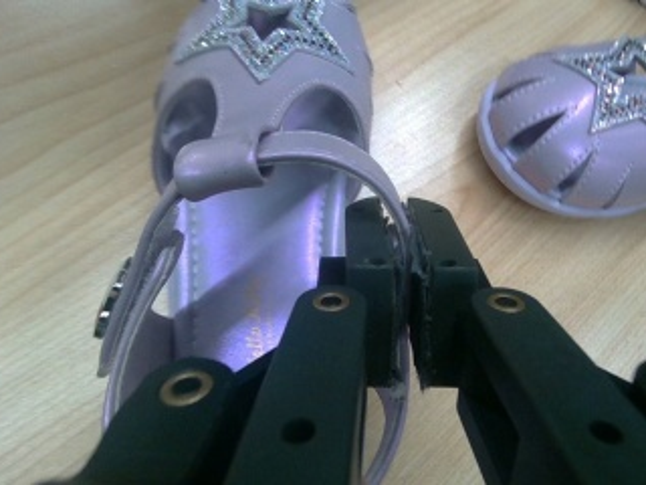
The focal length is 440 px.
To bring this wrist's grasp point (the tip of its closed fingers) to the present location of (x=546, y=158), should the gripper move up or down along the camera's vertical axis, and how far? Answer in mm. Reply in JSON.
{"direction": "up", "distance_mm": 31}

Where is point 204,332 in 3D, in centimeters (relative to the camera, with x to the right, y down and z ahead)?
(-2.8, 2.2, 11.0)

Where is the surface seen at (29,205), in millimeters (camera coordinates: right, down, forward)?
(-93, -12, 149)

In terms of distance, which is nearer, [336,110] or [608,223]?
[336,110]

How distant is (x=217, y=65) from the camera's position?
0.382 ft

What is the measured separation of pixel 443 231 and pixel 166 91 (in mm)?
86

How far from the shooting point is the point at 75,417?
5.10 inches

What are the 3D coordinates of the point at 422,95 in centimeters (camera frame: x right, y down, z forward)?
(4.2, -6.2, 18.1)

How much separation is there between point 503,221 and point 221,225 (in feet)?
0.351

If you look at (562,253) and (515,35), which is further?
(515,35)

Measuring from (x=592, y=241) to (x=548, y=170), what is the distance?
0.044 m

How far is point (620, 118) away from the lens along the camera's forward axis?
0.139m

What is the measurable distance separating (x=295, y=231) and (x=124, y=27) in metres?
0.116

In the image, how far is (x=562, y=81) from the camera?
146 mm

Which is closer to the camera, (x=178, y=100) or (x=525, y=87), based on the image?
(x=178, y=100)

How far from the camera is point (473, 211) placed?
0.541ft

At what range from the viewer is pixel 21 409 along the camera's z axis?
0.424ft

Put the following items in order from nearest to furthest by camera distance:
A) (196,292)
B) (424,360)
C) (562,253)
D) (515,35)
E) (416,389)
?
(424,360) → (196,292) → (416,389) → (562,253) → (515,35)

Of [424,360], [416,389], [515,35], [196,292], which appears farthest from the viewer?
[515,35]

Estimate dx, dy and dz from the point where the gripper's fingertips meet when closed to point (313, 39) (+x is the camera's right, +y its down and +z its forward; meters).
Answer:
(-0.023, -0.059, 0.014)

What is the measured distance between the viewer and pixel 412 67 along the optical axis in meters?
0.186

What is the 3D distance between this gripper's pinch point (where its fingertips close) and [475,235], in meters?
0.064

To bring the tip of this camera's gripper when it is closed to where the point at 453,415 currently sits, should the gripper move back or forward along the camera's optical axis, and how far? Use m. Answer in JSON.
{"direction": "forward", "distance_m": 0.028}

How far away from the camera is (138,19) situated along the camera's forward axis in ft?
0.585

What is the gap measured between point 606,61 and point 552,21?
8.3cm

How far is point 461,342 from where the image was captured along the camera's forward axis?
0.266ft

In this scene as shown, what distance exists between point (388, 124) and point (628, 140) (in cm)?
8.6
